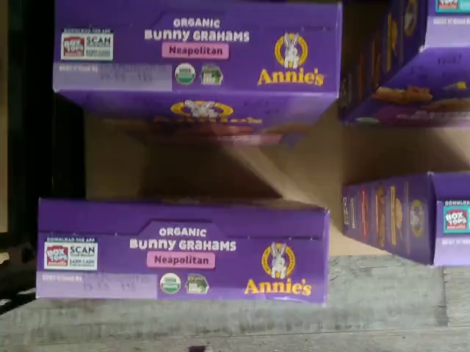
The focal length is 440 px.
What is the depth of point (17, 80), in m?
0.342
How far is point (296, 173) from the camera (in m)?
0.410
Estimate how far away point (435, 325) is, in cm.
46.6
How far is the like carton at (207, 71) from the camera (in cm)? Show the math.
Actual size ≈ 13.5 cm
Opposite edges: (53, 68), (338, 75)
Size in the image = √((338 − 53)² + (75 − 68)²) = 285 px
Distance = focal length × actual size ÷ size in the image = 440 × 13.5 ÷ 285 = 20.8 cm
